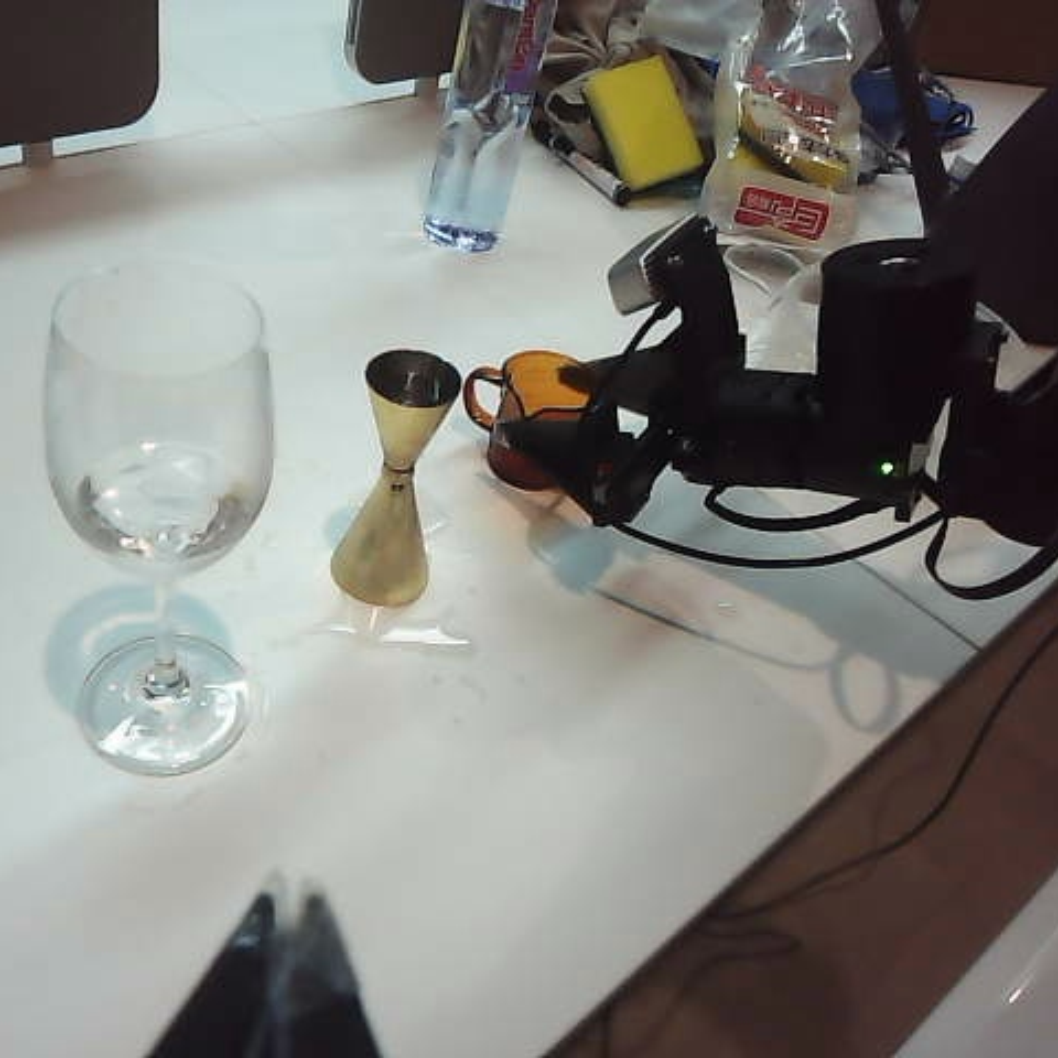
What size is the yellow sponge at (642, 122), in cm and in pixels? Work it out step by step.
True size: about 10.3 cm
Edges: (619, 67), (666, 179)
Size in the image = sqrt((666 - 619)^2 + (179 - 67)^2) = 121 px
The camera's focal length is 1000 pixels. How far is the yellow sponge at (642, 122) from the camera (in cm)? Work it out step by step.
Distance from the camera = focal length * true size / size in the image = 1000 * 10.3 / 121 = 85.1 cm
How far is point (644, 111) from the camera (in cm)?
86.7
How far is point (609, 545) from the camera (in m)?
0.560
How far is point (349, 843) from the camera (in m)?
0.411
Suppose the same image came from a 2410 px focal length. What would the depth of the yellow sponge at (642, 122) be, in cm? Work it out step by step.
Distance from the camera = focal length * true size / size in the image = 2410 * 10.3 / 121 = 205.1 cm
